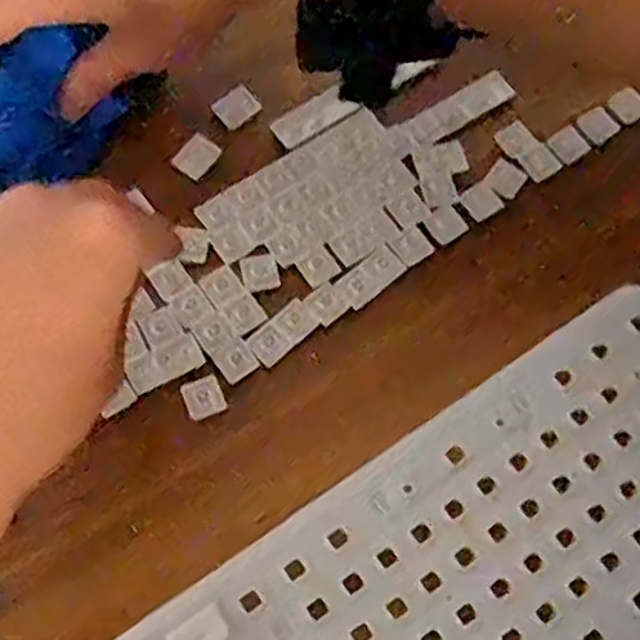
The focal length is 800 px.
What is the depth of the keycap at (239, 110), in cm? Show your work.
Edge pixels: (219, 121), (256, 95)
Physical size ~ 2.4 cm
Size in the image = sqrt((256 - 219)**2 + (121 - 95)**2) = 45 px
Distance = focal length * physical size / size in the image = 800 * 2.4 / 45 = 42.7 cm
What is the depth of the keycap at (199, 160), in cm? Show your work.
Edge pixels: (211, 141), (182, 174)
Physical size ~ 2.4 cm
Size in the image = sqrt((211 - 182)**2 + (174 - 141)**2) = 44 px
Distance = focal length * physical size / size in the image = 800 * 2.4 / 44 = 43.6 cm
